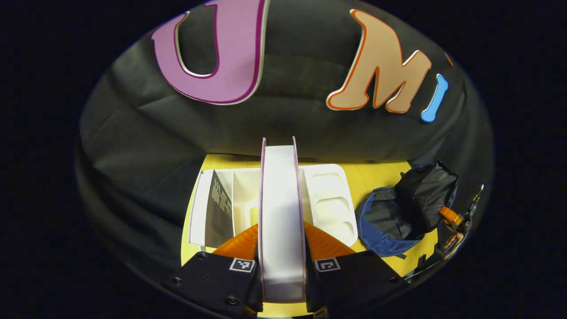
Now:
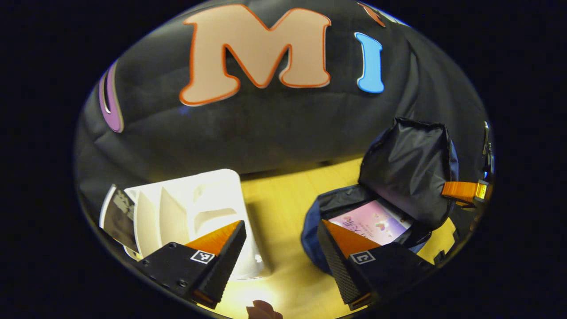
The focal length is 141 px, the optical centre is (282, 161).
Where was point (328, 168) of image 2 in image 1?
[371, 166]
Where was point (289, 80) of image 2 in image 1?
[390, 106]
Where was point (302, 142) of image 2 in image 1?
[371, 146]
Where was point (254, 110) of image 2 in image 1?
[359, 120]
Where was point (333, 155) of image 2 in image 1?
[382, 158]
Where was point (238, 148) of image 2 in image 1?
[329, 142]
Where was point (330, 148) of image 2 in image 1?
[383, 153]
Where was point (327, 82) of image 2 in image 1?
[406, 110]
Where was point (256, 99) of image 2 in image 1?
[365, 113]
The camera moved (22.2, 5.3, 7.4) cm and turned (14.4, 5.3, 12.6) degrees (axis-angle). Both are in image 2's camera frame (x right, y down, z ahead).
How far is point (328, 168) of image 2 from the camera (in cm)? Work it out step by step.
In image 1: (371, 166)
Lens distortion: too large to triangulate
Depth by eye ≈ 56.0 cm
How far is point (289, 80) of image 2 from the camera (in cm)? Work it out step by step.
In image 1: (390, 106)
Lens distortion: too large to triangulate
Depth by eye ≈ 27.6 cm
